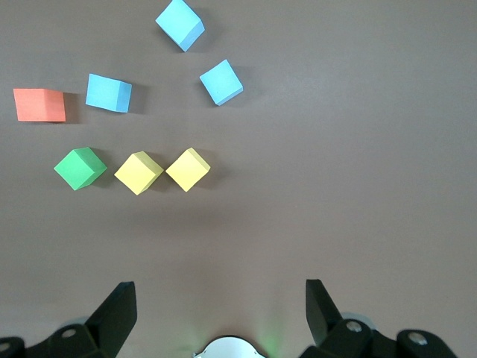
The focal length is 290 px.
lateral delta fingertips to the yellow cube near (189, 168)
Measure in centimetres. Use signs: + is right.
-8.6
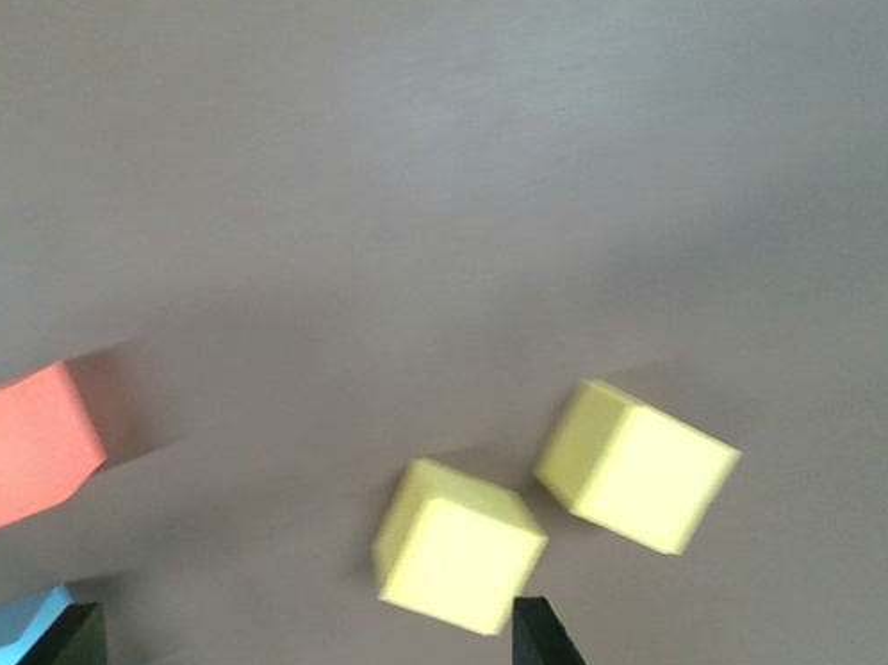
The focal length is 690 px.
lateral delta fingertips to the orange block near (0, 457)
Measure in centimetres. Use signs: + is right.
-15.8
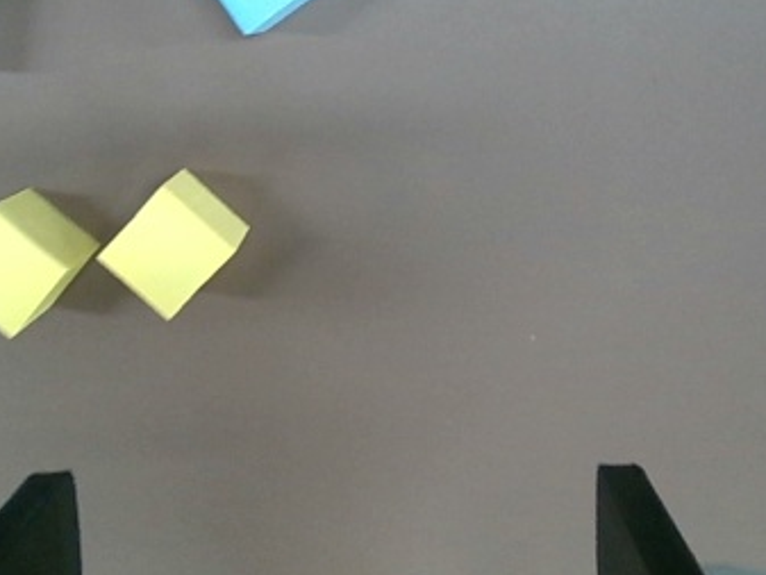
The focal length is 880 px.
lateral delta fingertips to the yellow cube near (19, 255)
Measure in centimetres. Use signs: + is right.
-22.0
